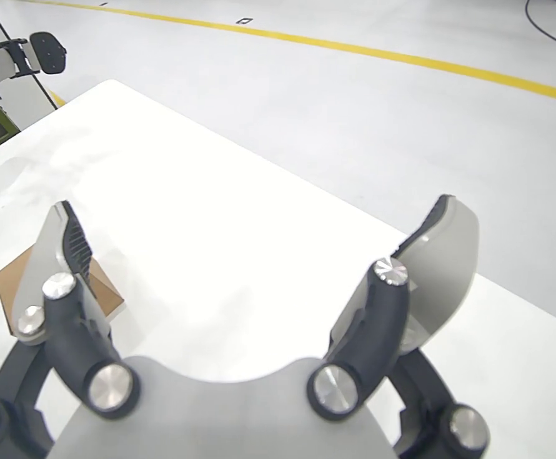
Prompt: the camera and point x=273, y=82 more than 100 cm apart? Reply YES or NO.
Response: YES

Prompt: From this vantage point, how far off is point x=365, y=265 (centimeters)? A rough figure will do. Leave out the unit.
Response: 33

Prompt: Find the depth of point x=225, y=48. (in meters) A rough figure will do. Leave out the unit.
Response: 1.81

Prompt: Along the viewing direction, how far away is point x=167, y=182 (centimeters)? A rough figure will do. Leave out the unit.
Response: 43

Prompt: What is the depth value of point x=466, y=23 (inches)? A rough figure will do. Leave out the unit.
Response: 67

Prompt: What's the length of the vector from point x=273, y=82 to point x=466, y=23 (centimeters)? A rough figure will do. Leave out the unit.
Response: 127

